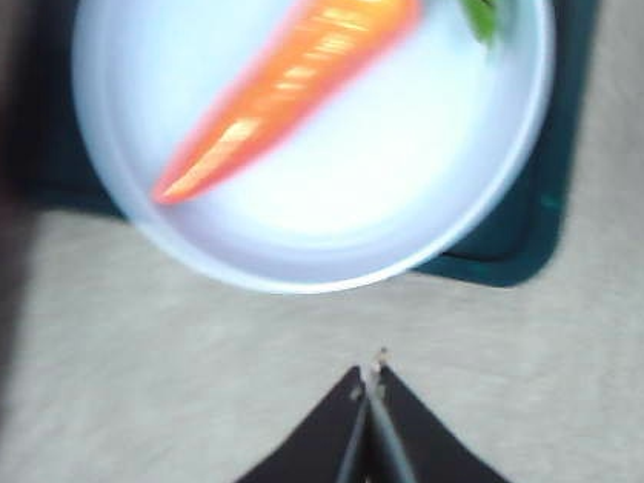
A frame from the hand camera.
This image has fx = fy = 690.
Comparing the surface at (60, 200) and the carrot at (297, 68), the more distant object is the surface at (60, 200).
Between the surface at (60, 200) and the carrot at (297, 68), the distance is 0.14 m.
Looking at the surface at (537, 114) and the surface at (22, 62), the one further back is the surface at (22, 62).
The camera's distance to the surface at (97, 480) comes out to 0.33 m.
In camera coordinates, the surface at (191, 308) has a depth of 0.32 m.
